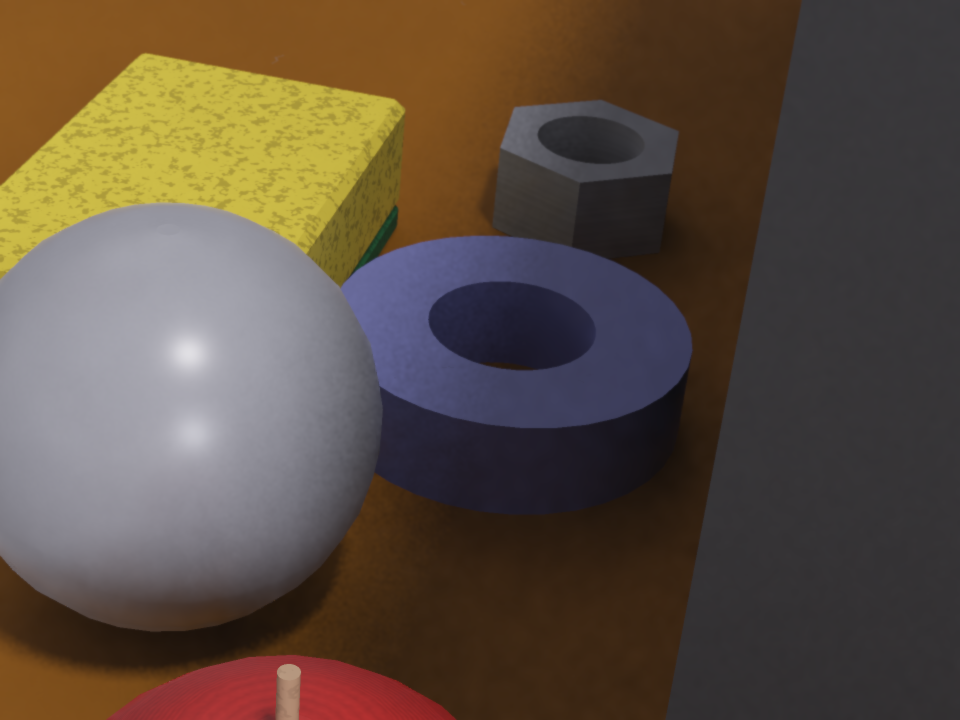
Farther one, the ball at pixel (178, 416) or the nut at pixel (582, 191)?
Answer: That's the nut.
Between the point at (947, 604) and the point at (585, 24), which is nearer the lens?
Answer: The point at (947, 604) is closest.
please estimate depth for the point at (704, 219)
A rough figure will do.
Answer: Roughly 43 centimeters.
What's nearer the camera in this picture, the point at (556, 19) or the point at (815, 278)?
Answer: The point at (815, 278) is the nearer one.
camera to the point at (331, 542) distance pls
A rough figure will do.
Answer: 28 centimeters, roughly.
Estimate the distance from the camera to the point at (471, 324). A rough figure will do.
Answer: 37 centimeters or so.
